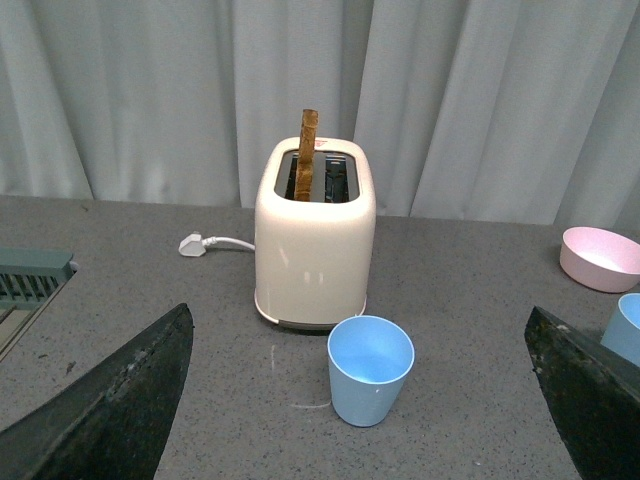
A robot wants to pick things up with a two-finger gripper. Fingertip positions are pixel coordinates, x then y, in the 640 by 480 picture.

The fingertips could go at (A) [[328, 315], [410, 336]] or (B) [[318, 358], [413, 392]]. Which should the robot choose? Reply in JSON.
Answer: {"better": "B", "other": "slips"}

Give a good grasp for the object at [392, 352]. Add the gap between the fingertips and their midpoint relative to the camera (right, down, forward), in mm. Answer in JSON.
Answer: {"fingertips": [[319, 356], [415, 378]], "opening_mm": 90, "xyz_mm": [44, 113, 369]}

